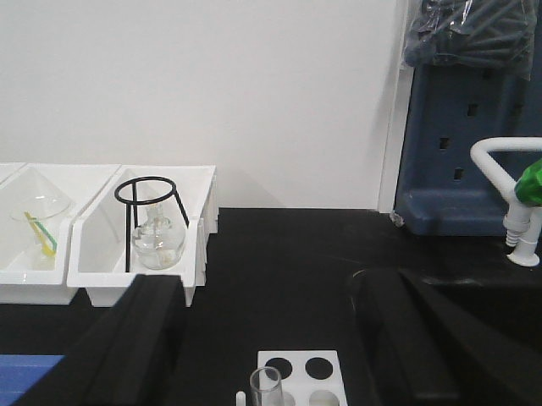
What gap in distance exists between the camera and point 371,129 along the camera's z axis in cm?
72.0

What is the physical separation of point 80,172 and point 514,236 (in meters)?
0.634

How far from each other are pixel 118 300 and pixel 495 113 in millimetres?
709

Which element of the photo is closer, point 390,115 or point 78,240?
point 78,240

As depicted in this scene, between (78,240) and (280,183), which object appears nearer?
(78,240)

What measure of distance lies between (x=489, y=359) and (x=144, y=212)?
1.860ft

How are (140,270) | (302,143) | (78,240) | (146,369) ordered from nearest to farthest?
(146,369)
(78,240)
(140,270)
(302,143)

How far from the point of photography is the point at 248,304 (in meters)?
0.558

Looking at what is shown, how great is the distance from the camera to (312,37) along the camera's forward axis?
2.152 feet

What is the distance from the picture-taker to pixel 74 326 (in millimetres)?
524

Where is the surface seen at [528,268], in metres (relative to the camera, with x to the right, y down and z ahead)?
(0.376, 0.115, 0.625)

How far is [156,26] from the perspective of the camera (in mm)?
655

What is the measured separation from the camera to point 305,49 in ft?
2.178

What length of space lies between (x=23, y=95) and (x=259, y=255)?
0.481m

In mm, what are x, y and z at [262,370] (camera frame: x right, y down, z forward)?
(-7, 112, 260)

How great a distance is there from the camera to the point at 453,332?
0.082 metres

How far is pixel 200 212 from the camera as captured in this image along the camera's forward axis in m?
0.551

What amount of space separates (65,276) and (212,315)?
18.8cm

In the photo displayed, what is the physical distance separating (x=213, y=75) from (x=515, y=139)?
17.73 inches

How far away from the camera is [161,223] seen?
605 millimetres

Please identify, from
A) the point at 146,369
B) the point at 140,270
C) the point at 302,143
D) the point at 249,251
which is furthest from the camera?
the point at 302,143

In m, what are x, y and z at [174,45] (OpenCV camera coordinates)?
(-0.157, -0.231, 0.666)

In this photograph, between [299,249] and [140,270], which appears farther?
[299,249]
